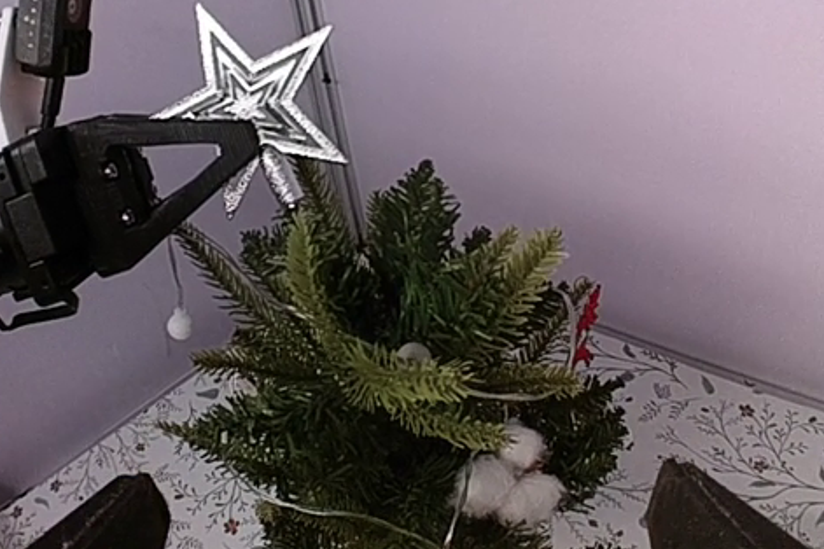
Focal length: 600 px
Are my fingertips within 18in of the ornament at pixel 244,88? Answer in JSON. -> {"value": true}
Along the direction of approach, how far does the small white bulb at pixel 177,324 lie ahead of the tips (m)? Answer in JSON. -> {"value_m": 0.193}
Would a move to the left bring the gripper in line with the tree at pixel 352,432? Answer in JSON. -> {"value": true}
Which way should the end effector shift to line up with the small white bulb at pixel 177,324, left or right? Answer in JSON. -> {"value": "left"}
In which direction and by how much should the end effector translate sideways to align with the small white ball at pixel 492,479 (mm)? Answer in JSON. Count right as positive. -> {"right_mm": 45}
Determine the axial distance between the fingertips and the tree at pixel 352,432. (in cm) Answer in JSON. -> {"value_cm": 11.3}
